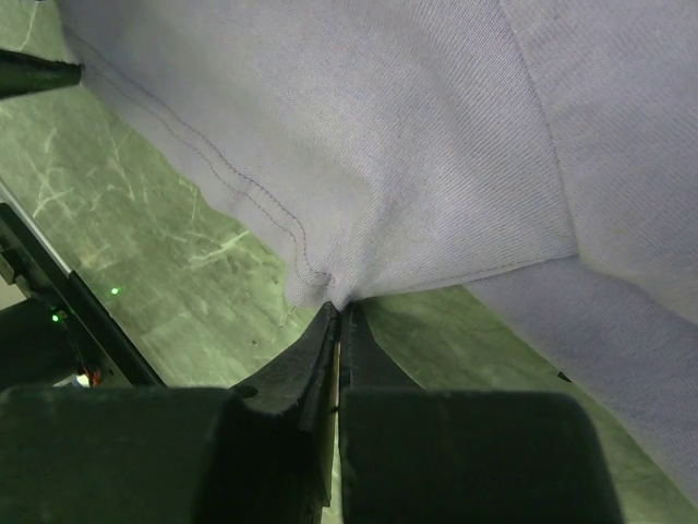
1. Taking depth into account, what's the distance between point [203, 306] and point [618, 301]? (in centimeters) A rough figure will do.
About 18 cm.
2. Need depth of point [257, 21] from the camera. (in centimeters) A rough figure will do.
Approximately 12 cm.
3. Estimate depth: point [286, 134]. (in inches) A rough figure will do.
5 in or so.
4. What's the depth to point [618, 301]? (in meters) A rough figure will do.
About 0.09 m from the camera.
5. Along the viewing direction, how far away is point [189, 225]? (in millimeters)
Roughly 189 mm from the viewpoint.
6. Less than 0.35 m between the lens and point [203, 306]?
yep
